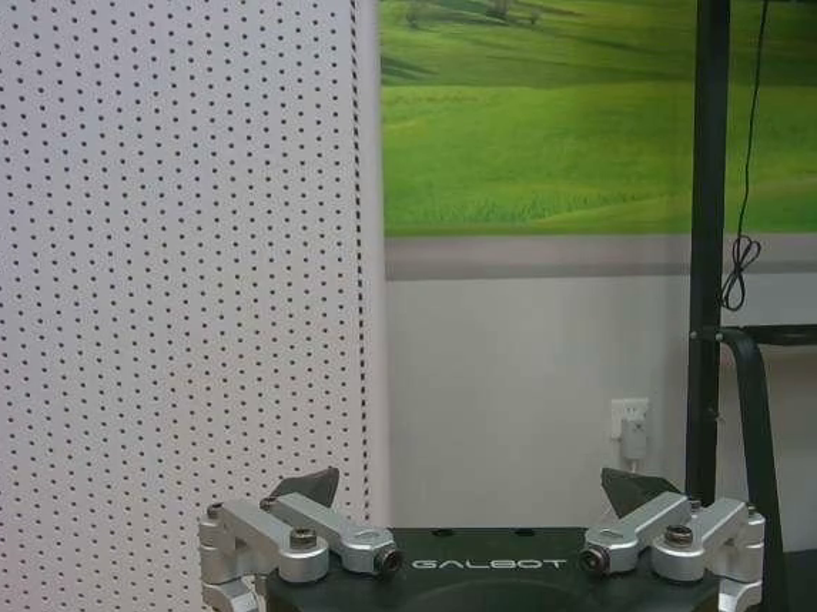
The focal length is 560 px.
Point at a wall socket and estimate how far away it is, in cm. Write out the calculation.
Location: (635, 410)
Edges: (610, 418), (648, 418)
Size in pixels = 648 − 610 = 38 px
True size ≈ 7.8 cm
Depth = focal length × true size ÷ size in pixels = 560 × 7.8 ÷ 38 = 114.9 cm
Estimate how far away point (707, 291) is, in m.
1.040
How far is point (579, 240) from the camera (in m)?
1.146
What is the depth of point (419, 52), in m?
1.077
